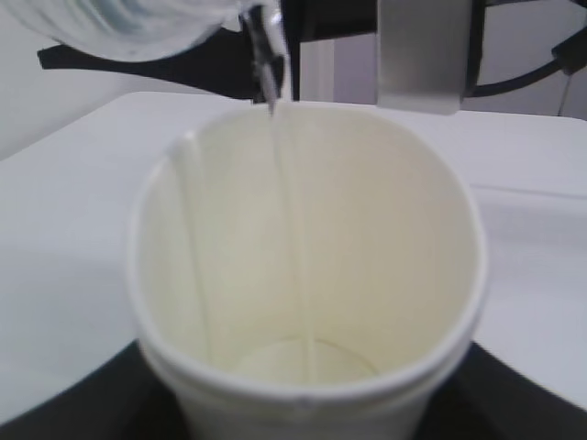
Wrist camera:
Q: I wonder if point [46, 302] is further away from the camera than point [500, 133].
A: no
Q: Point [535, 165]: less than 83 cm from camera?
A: yes
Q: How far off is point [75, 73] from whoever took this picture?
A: 52.8 cm
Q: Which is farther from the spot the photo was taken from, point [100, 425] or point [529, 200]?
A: point [529, 200]
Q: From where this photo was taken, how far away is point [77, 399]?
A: 7.2 cm
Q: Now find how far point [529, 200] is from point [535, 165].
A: 6.4 cm
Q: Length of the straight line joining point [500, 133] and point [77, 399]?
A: 47.3 cm
